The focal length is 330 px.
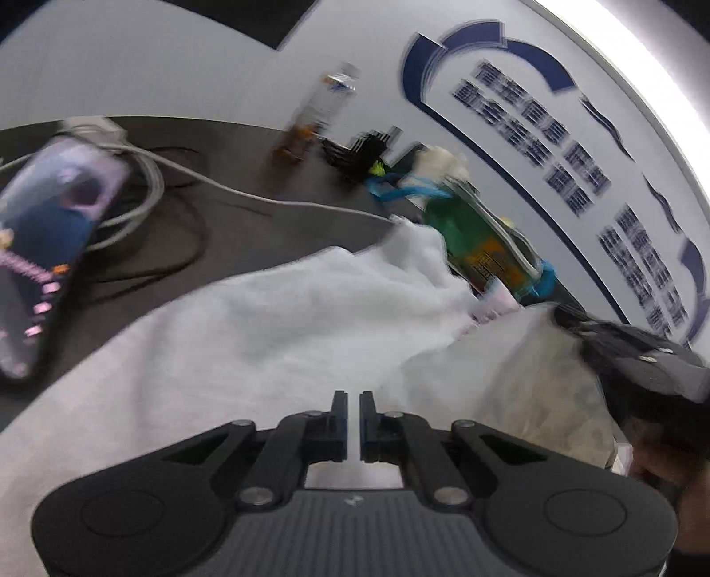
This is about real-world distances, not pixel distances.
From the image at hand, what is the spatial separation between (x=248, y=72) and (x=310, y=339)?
2.40m

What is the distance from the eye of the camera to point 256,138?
1.693 feet

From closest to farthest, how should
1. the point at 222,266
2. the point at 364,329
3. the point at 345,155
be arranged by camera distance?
the point at 222,266 → the point at 364,329 → the point at 345,155

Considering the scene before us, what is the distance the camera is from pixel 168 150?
294 millimetres

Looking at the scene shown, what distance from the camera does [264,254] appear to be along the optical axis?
281 millimetres

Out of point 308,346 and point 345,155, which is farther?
point 345,155

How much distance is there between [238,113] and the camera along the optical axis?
2.01 metres

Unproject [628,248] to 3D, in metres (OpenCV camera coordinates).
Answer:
(2.318, -0.613, 2.026)

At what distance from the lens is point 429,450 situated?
8.1 cm

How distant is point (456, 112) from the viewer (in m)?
2.08

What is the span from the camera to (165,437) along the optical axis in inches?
4.54

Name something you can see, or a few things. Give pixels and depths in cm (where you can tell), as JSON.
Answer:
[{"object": "white garment", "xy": [266, 320], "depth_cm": 19.5}, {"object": "cloth", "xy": [510, 377]}, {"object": "lit phone", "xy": [53, 249]}]

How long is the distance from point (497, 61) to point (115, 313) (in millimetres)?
2878

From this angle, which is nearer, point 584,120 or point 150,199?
point 150,199

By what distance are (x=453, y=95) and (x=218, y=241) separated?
2.59 m

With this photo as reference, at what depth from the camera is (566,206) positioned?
2104mm

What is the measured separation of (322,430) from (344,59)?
2955 mm

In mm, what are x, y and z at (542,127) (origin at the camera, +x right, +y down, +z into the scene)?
(1450, -1491, 1914)
